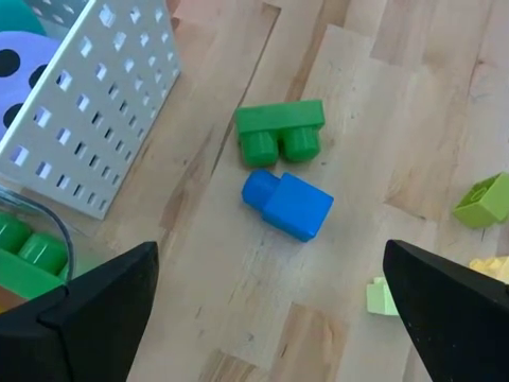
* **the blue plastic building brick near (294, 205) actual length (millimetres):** 59
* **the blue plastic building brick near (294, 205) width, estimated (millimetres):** 36
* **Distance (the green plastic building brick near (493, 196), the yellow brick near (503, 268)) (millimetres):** 48
